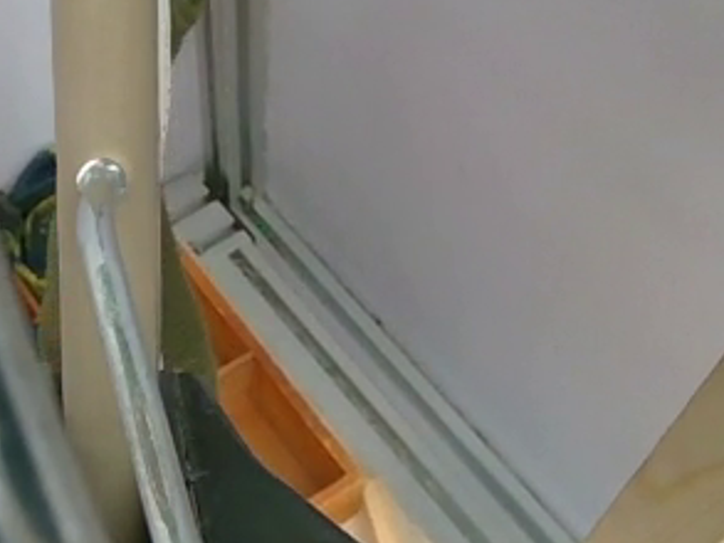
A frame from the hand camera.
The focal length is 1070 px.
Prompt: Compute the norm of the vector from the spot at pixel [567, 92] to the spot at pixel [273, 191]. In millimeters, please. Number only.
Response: 309

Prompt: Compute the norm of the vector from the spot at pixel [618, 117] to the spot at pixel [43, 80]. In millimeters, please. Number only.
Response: 311

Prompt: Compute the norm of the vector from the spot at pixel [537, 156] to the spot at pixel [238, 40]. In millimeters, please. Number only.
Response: 215

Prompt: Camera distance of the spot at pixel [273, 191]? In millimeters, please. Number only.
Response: 719

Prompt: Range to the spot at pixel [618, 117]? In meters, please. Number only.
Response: 0.429

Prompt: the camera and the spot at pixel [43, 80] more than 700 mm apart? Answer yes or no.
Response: No

